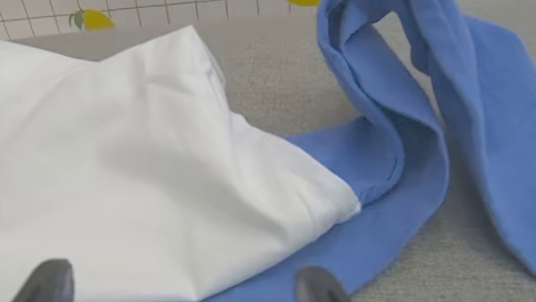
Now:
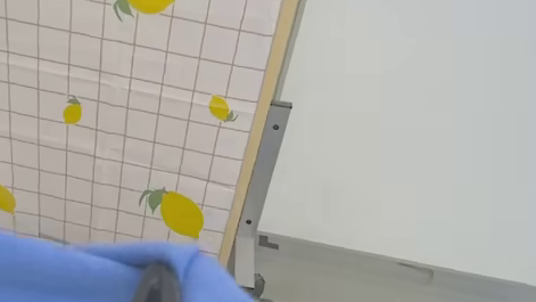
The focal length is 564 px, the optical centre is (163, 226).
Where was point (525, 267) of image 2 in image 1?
out of view
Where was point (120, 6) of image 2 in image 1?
out of view
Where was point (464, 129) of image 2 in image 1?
out of view
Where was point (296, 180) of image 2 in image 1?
out of view
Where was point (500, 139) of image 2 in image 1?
out of view
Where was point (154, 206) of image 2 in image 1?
out of view
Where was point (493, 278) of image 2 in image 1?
out of view
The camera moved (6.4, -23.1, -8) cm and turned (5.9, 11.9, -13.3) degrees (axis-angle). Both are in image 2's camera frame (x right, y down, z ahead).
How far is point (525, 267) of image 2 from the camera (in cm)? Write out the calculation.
Same point in image 1: out of view, so can't triangulate
Depth ≈ 116.7 cm
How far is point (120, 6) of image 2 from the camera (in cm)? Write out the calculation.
Same point in image 1: out of view, so can't triangulate
Depth ≈ 80.6 cm
